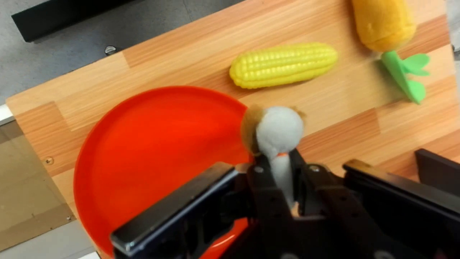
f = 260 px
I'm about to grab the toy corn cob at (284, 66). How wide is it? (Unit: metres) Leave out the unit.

0.032

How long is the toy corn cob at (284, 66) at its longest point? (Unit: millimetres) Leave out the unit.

96

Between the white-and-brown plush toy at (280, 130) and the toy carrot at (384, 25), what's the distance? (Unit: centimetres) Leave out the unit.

15.3

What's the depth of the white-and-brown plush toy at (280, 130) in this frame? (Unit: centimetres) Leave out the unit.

14.8

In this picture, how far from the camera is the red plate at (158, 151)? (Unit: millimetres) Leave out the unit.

247

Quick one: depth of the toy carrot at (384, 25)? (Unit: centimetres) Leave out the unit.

22.1

